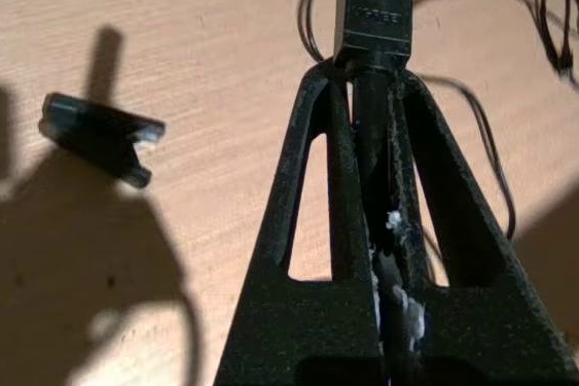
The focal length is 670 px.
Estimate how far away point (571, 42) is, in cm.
55.2
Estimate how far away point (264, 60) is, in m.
0.437
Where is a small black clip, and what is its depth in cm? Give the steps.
Pixel: (89, 129)
Edge pixels: (40, 121), (135, 150)
Apparent size = √((135 − 40)² + (150 − 121)²) = 99 px
Real size ≈ 5.2 cm
Depth = focal length × real size ÷ apparent size = 670 × 5.2 ÷ 99 = 35.2 cm
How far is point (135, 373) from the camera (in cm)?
32.9
